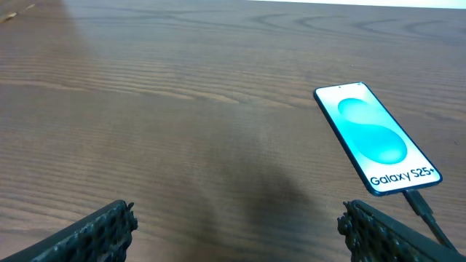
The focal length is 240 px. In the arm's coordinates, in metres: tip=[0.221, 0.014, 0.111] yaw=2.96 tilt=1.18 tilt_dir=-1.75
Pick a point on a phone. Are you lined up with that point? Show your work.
Phone: pixel (395, 169)
Where the gripper would land if lowered vertically: below the picture
Offset right in the picture ≈ 0.162 m
Offset up in the picture ≈ 0.091 m
Picture right, in the arm's axes = (cos(yaw), sin(yaw)) = (cos(2.96), sin(2.96)) = (-0.984, 0.181)
Picture up, in the arm's axes = (-sin(yaw), cos(yaw)) = (-0.181, -0.984)
Move = offset right × picture right + offset up × picture up = 0.162 × (-0.984, 0.181) + 0.091 × (-0.181, -0.984) = (-0.176, -0.060) m
Target = tip + move = (0.221, 0.014) + (-0.176, -0.060) = (0.045, -0.046) m
Distance to move = √((-0.176)² + (-0.060)²) = 0.186 m
Lined up (within 0.02 m)? 0.186 ≥ 0.02, so no
